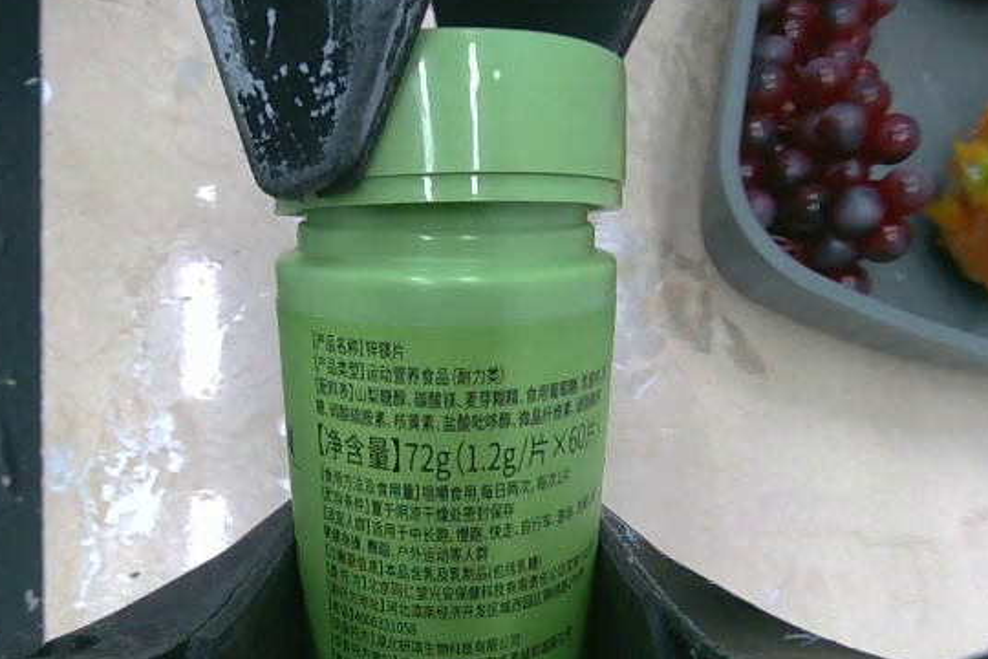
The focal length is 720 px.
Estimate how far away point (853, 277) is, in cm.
32.1
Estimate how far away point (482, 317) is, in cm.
8.7
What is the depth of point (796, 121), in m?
0.322
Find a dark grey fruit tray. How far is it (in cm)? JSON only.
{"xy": [950, 48], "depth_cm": 38.8}
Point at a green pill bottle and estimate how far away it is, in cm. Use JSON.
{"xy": [447, 290], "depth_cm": 8.5}
